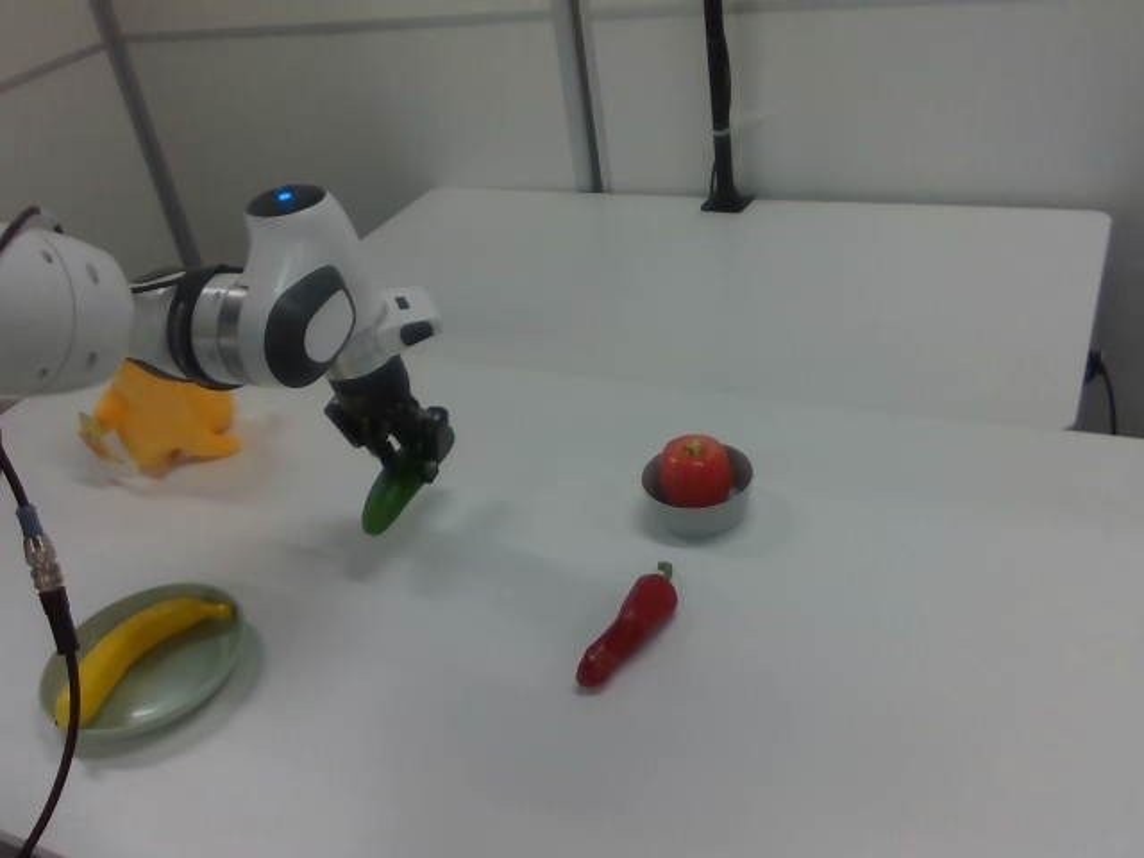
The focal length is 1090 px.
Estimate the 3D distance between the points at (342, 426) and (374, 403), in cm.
10.2
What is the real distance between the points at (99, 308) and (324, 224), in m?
0.27
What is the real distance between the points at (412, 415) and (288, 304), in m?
0.23
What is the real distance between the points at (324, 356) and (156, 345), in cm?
14.0
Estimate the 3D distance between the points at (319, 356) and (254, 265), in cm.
9.1
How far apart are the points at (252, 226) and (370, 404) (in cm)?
21.6
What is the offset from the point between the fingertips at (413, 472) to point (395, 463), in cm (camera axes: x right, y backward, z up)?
-2.1, -0.7, 0.9
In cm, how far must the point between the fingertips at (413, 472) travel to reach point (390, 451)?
3.4
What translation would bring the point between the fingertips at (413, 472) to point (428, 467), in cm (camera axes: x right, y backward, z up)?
2.0, 3.3, 0.7
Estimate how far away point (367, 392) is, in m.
1.04
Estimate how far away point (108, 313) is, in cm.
69.5
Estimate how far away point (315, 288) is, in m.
0.91
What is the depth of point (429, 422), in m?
1.08
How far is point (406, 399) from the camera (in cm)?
107.8
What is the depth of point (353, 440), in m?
1.15
